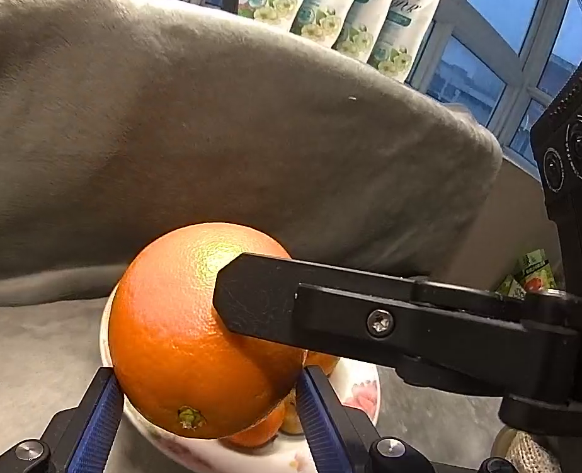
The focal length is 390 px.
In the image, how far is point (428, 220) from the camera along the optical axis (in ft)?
1.311

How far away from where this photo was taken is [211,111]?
0.210 meters

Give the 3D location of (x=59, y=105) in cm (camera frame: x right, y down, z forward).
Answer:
(-11.2, -7.0, 16.2)

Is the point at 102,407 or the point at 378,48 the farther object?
the point at 378,48

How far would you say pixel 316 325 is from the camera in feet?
0.255

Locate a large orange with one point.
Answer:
(199, 334)

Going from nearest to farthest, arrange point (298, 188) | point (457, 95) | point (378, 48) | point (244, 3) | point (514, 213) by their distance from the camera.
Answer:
point (298, 188) < point (244, 3) < point (378, 48) < point (514, 213) < point (457, 95)

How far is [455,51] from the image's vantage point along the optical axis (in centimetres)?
136.0

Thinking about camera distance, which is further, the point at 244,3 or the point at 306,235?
the point at 244,3

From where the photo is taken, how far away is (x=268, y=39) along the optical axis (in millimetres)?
211

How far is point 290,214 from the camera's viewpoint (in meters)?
0.301

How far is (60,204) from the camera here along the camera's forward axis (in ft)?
0.628

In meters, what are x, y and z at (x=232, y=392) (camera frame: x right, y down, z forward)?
(-0.014, 0.039, 0.092)

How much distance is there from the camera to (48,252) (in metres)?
0.212

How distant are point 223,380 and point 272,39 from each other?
0.197m

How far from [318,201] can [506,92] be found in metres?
1.883

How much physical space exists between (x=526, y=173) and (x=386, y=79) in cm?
35.1

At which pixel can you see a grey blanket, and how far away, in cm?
(29, 120), 15.8 cm

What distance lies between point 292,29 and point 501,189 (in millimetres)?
338
